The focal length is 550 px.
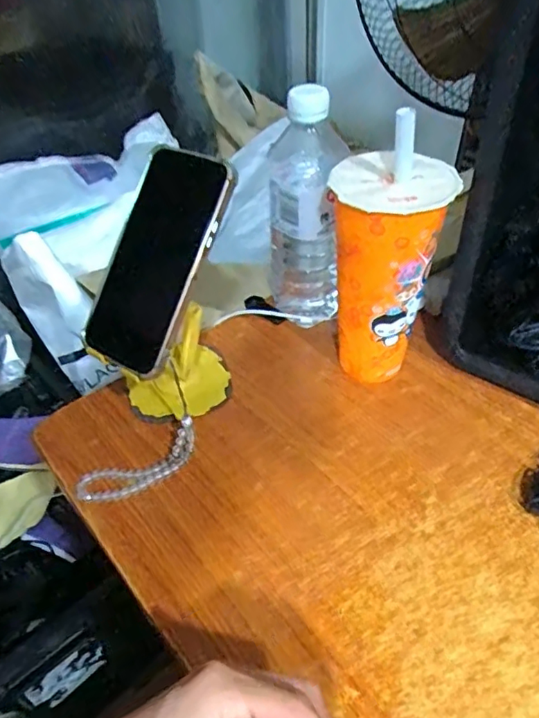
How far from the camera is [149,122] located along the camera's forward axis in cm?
109.1

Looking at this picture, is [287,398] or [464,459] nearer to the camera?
[464,459]

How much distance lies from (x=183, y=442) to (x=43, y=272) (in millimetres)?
373

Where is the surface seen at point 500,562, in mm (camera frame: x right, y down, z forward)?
(154, 135, 363)

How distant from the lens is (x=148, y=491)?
0.412 m

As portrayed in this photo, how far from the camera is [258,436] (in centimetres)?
44.7

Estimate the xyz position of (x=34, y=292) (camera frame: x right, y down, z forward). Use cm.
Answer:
(-31.6, -9.0, 73.6)

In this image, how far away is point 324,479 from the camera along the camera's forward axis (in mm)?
413

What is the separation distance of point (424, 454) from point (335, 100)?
3.712ft

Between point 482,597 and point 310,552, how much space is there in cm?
11.2

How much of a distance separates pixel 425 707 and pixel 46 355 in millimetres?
822

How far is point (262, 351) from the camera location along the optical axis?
1.704 ft

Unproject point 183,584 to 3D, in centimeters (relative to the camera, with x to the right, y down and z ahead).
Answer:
(-5.7, 14.9, 36.0)

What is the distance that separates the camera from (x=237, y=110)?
1.085 m

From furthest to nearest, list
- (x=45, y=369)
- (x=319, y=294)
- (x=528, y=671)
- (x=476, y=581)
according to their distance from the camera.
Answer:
(x=45, y=369)
(x=319, y=294)
(x=476, y=581)
(x=528, y=671)

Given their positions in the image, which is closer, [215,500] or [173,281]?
[215,500]

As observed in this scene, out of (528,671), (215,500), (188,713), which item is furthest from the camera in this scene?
(215,500)

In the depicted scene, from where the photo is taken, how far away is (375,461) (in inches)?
16.70

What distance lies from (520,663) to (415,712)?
0.070 metres

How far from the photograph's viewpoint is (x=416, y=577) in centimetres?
35.8

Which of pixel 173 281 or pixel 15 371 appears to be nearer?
pixel 173 281

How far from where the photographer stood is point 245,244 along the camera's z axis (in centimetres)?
116.1

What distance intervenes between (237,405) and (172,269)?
0.129 m
